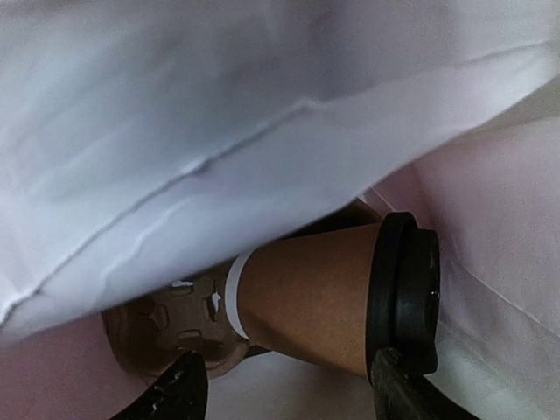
Now determine: the spot at pixel x=205, y=296 or the spot at pixel x=297, y=333, which is farther from the camera?
A. the spot at pixel x=205, y=296
B. the spot at pixel x=297, y=333
Answer:
A.
From the spot at pixel x=406, y=303, how far is the spot at pixel x=205, y=296?
A. 224mm
B. 103mm
Answer:
B.
Ranking the spot at pixel x=175, y=378 and the spot at pixel x=339, y=350 by distance from the camera, which comes out farther?
A. the spot at pixel x=339, y=350
B. the spot at pixel x=175, y=378
Answer:
A.
How far are the spot at pixel x=409, y=347 and the spot at pixel x=175, y=378 from each other?
A. 78mm
B. 36mm
Answer:
A.
Looking at this photo, what's the depth of the spot at pixel x=406, y=303?
A. 193mm
B. 91mm
Answer:
B.
Let me know the depth of the spot at pixel x=413, y=345.
A. 24mm
B. 47mm
C. 172mm
D. 90mm
Answer:
D.
Camera distance of the spot at pixel x=409, y=347?
A. 44mm
B. 375mm
C. 91mm
D. 184mm
Answer:
C.
how far away is the spot at pixel x=339, y=350 from the spot at pixel x=297, y=333
(Unit: millimeters) Roughly is fine.
Answer:
19mm
